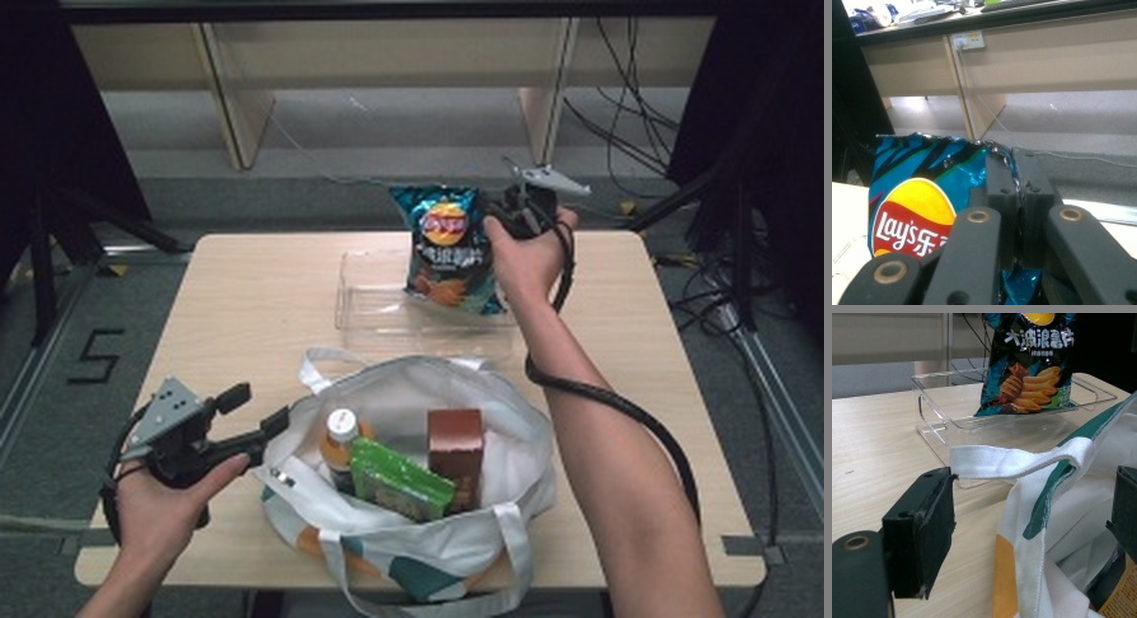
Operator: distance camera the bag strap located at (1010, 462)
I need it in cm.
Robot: 17.6 centimeters.
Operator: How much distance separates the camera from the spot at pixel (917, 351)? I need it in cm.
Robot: 161.4 centimeters.
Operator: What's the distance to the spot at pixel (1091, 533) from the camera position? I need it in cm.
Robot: 26.9 centimeters.
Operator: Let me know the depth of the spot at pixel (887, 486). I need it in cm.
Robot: 31.9 centimeters.
